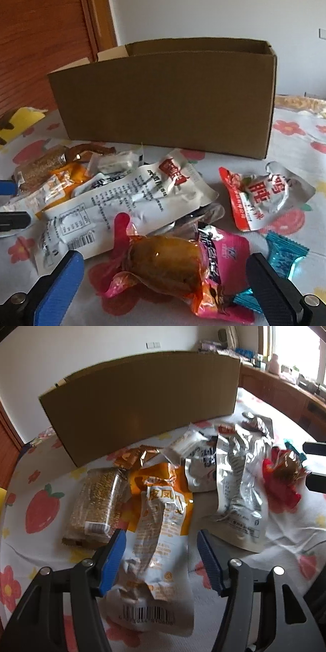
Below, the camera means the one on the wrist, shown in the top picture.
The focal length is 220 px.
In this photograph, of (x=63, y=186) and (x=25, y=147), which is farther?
(x=25, y=147)

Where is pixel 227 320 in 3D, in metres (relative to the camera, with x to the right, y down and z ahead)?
(0.037, 0.088, 0.099)

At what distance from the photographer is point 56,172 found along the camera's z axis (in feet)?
0.81

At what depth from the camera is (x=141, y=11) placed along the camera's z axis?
5.644 ft

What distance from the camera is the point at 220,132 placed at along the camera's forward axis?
24.0 centimetres

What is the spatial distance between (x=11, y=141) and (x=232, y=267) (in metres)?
0.48

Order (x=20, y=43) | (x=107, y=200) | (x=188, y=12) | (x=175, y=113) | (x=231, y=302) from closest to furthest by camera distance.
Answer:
(x=231, y=302), (x=107, y=200), (x=175, y=113), (x=20, y=43), (x=188, y=12)

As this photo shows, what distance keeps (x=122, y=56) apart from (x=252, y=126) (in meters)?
0.34

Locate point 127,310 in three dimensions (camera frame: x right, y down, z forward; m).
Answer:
(-0.024, 0.098, 0.124)

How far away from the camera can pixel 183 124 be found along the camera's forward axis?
25.2cm

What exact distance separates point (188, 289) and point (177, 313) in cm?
2.4

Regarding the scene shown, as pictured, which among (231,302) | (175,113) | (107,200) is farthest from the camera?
(175,113)

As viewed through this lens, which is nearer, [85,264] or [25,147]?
[85,264]

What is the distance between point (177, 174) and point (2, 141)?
671mm

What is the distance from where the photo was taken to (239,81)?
0.644ft

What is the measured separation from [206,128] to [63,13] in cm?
105.1

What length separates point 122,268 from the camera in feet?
0.43

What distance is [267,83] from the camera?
0.19 m

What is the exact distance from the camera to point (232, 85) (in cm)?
20.2

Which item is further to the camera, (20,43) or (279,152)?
(20,43)

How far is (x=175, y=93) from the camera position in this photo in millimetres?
230

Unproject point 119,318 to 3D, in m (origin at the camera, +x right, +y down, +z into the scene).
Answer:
(-0.030, 0.102, 0.119)

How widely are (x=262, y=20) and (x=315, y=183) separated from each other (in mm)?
1782
